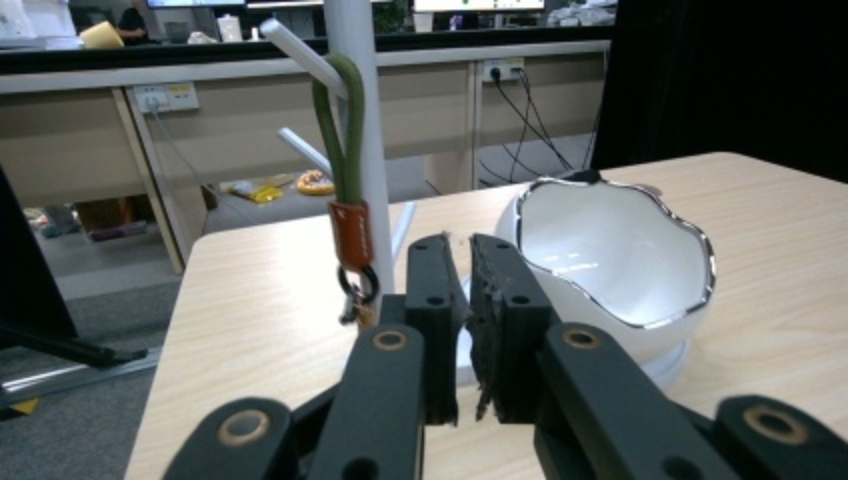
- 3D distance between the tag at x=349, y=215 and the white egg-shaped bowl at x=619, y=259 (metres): 0.222
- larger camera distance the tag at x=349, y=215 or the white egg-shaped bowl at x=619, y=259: white egg-shaped bowl
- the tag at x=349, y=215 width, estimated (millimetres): 17
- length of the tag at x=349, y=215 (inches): 1.3
